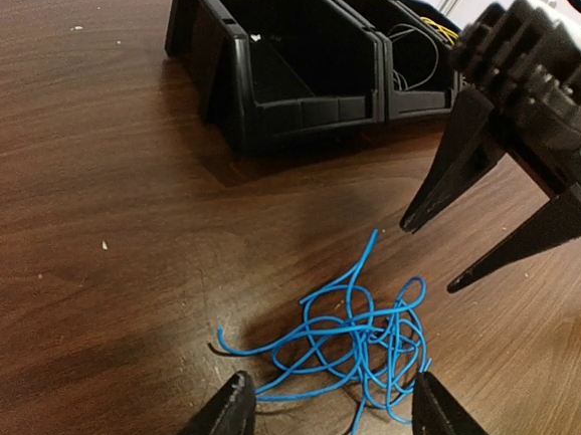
> Suppose the left side of the image were blacked out. Would the blue coil be hidden? Answer in JSON.
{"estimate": "no"}
> Of two statements, 'the blue coil is left of the centre' and 'the blue coil is right of the centre', which is false, the second or the first? Answer in JSON.
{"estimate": "the first"}
